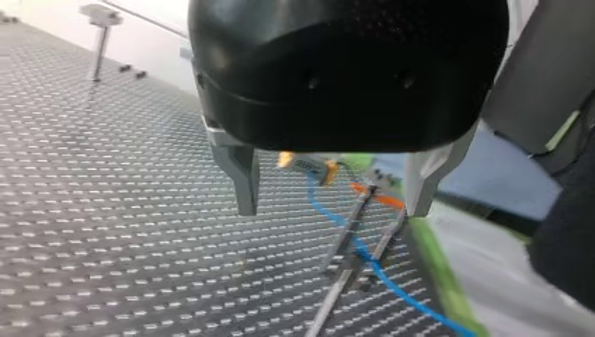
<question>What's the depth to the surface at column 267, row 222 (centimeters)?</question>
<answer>50.0cm</answer>
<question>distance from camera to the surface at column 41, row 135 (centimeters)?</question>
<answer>46.0cm</answer>
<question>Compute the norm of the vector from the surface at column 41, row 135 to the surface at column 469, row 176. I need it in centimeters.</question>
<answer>89.8cm</answer>
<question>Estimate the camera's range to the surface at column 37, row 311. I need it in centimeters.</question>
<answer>27.0cm</answer>
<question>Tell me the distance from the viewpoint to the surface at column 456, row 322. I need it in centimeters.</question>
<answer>47.1cm</answer>
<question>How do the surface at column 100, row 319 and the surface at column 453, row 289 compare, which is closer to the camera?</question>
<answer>the surface at column 100, row 319</answer>
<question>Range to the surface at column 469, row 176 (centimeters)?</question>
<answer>103.8cm</answer>
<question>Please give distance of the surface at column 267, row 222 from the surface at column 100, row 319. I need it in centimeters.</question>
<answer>23.9cm</answer>
